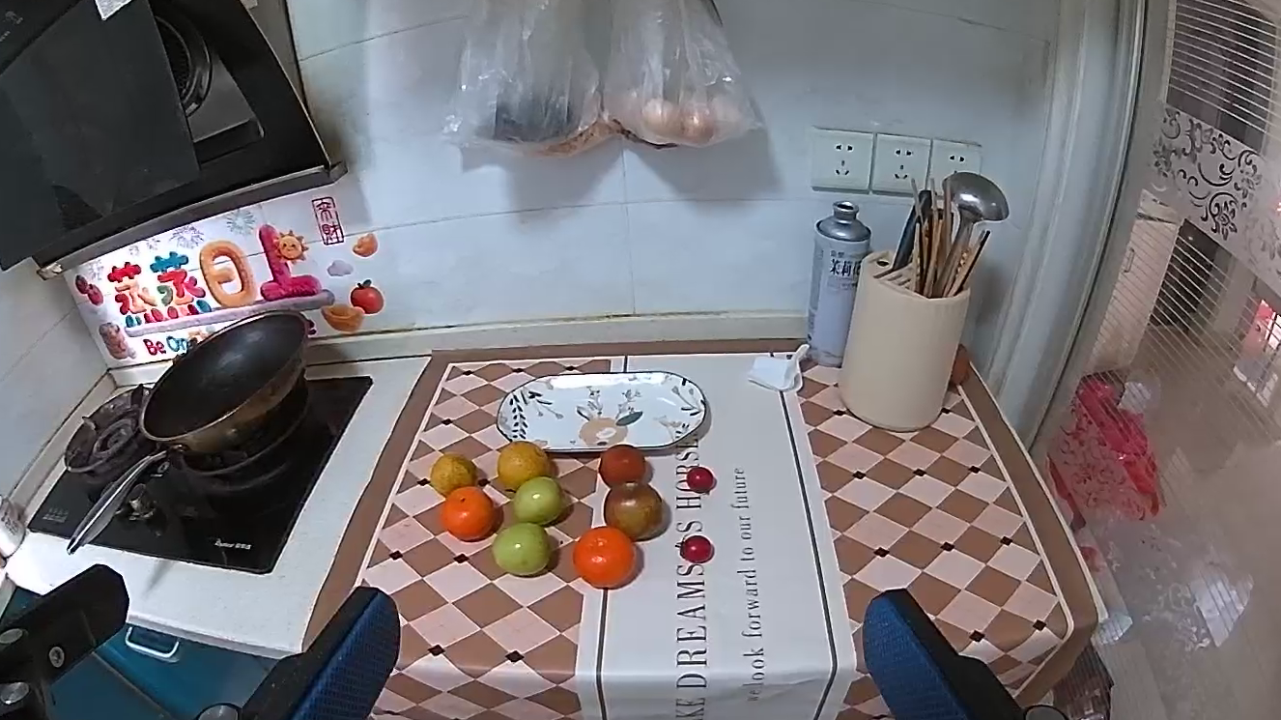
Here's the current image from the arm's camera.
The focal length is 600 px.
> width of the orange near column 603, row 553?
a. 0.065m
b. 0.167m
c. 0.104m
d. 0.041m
a. 0.065m
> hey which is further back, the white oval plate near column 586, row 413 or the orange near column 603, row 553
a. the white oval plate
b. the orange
a. the white oval plate
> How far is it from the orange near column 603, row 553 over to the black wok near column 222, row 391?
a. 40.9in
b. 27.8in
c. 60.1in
b. 27.8in
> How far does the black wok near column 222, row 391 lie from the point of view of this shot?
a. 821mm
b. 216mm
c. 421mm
a. 821mm
